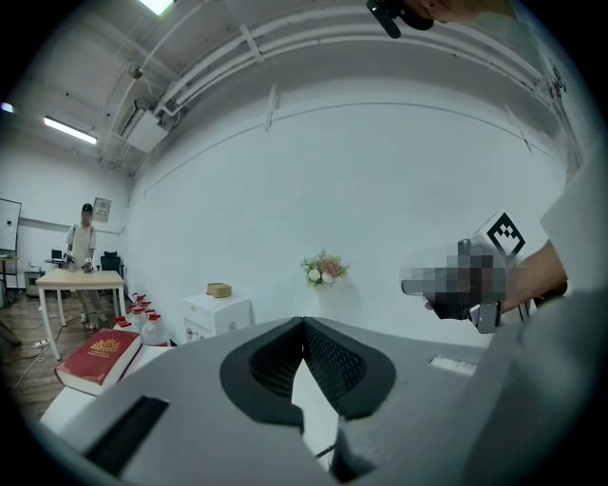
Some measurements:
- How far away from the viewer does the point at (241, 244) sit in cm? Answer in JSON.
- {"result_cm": 91.6}
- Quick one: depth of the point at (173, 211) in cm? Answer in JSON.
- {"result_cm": 129.6}
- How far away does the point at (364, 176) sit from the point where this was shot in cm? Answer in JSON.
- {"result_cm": 71.5}
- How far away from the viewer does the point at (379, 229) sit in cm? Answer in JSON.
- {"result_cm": 66.9}
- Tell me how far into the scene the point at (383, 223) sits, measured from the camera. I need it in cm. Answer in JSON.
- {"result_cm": 66.6}
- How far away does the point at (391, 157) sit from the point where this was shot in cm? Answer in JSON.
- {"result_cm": 67.3}
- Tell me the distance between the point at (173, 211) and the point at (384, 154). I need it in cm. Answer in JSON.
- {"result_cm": 205.7}
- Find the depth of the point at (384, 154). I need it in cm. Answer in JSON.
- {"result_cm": 68.7}
